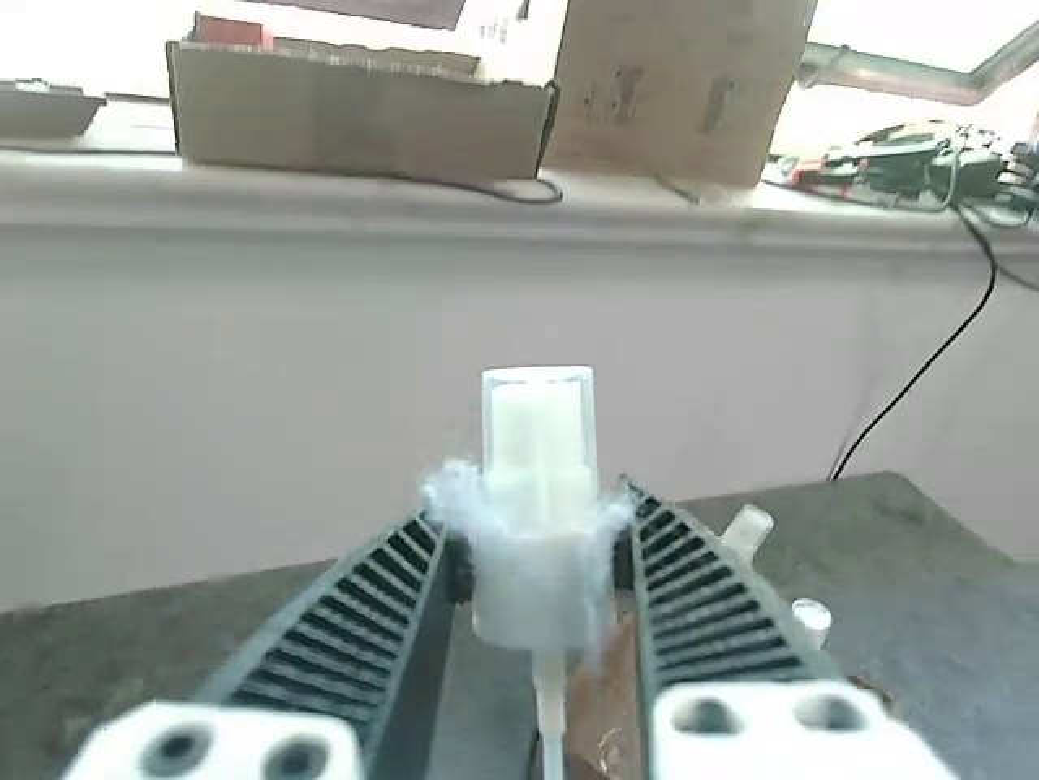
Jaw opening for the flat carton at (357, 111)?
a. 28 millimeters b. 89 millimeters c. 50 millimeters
c
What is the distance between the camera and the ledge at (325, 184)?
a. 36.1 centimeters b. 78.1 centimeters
a
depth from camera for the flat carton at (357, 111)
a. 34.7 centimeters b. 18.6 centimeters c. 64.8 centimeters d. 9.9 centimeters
a
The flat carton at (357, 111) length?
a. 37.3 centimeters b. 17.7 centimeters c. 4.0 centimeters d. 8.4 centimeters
b
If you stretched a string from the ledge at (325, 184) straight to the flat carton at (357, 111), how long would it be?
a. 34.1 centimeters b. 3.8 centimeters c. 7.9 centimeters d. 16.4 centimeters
b
